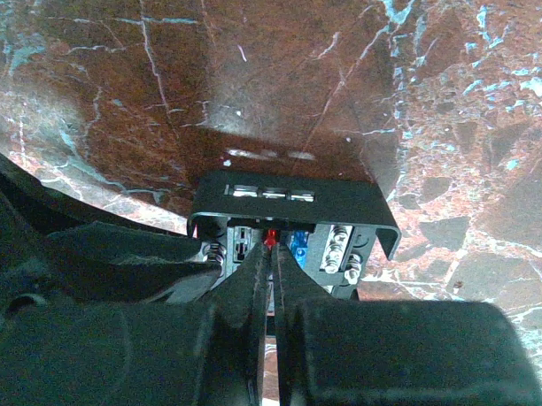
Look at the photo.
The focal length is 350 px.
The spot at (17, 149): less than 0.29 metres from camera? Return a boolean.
true
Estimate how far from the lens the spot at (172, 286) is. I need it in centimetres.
11.6 centimetres
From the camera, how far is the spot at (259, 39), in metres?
0.127 metres
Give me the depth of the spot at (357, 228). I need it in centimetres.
15.1 centimetres
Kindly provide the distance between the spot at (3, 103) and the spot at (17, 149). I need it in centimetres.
2.1 centimetres
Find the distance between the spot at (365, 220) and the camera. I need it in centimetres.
14.0 centimetres
